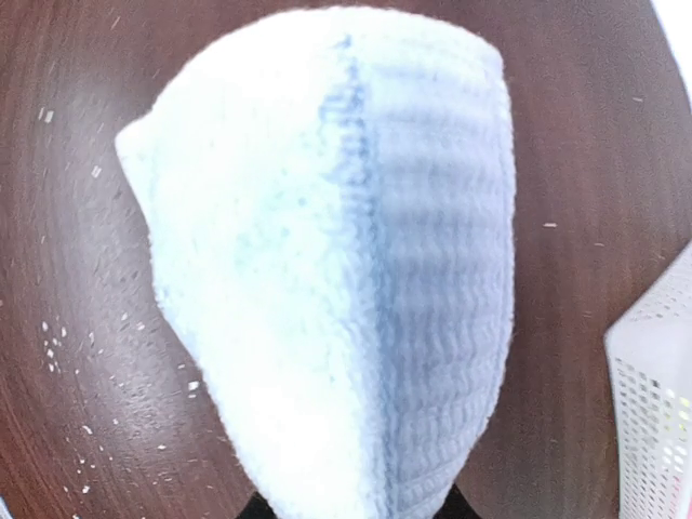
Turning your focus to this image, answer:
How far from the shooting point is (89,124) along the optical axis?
151 millimetres

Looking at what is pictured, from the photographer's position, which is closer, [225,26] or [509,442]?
[225,26]

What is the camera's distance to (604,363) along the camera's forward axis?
232 millimetres

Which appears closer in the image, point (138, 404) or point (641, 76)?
point (138, 404)

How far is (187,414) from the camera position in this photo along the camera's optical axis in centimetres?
16.7

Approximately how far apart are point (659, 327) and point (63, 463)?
0.378 metres

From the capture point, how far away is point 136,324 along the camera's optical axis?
6.31 inches

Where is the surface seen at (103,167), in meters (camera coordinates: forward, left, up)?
(0.154, 0.127, 0.046)

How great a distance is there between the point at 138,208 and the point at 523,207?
217mm

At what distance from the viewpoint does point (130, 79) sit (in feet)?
0.508

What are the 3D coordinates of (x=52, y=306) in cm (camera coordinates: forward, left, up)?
(14.8, 15.8, -2.6)

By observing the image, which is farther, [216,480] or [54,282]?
[216,480]

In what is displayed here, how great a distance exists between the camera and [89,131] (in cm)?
15.1

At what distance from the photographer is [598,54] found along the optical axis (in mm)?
228

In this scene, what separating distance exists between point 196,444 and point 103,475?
0.069 meters

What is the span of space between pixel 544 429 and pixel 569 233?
141mm

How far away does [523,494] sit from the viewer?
219 mm
